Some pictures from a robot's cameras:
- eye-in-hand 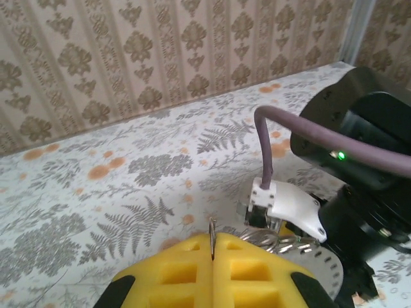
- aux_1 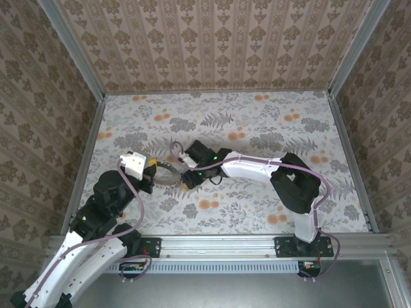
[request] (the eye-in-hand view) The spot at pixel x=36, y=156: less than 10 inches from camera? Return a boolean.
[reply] false
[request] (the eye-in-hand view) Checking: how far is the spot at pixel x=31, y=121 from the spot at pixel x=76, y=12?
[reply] approximately 10.6 inches
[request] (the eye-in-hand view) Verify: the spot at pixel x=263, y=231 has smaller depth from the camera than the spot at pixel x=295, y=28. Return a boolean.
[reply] true
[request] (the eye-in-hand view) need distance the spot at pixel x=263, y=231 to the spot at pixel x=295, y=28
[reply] approximately 28.2 inches
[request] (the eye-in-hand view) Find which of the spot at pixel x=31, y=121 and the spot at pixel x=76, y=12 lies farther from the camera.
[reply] the spot at pixel x=31, y=121
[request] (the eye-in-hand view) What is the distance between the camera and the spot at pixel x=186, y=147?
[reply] approximately 21.6 inches
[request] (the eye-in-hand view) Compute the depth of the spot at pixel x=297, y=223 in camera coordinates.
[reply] approximately 8.6 inches
